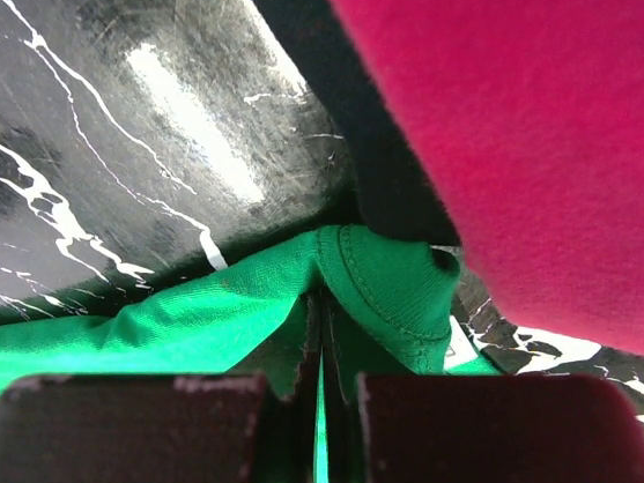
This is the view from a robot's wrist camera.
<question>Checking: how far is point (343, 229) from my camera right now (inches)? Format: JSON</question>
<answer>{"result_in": 4.6}</answer>
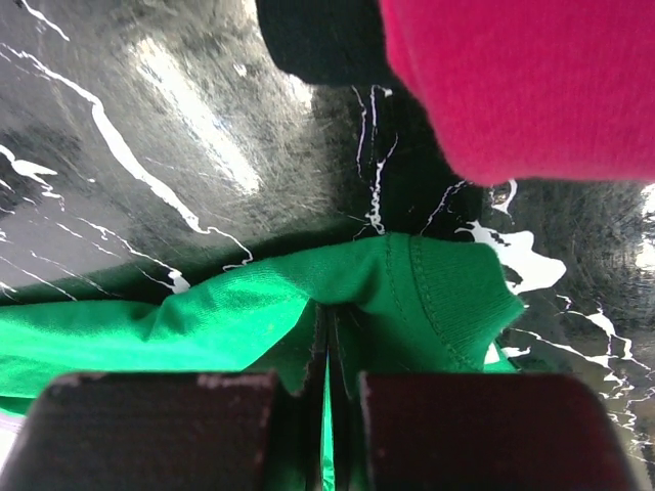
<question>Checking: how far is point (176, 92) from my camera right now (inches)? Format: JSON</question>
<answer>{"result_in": 3.6}</answer>
